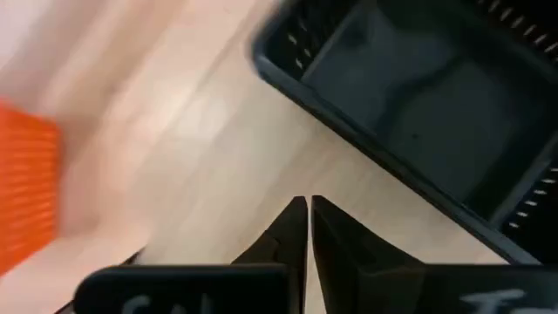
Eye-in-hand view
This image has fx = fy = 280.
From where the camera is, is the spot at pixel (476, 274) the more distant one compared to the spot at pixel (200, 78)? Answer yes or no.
No
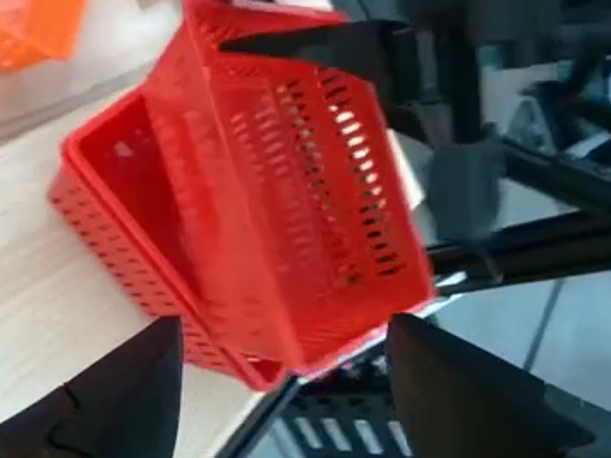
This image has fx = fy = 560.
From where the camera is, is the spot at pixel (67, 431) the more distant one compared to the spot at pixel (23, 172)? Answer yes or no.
No
